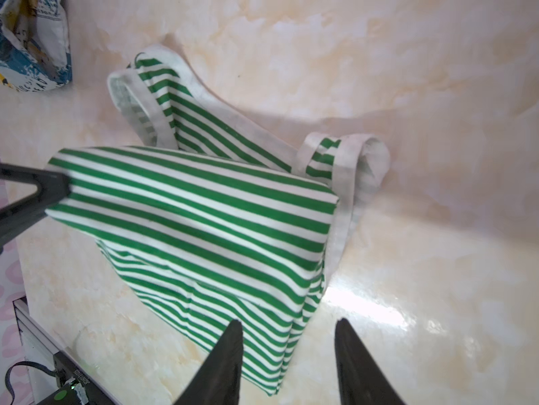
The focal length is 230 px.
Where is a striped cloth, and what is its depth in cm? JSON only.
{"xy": [208, 231], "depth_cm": 13.2}
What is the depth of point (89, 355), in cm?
38.3
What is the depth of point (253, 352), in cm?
18.4
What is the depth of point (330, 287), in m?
0.16
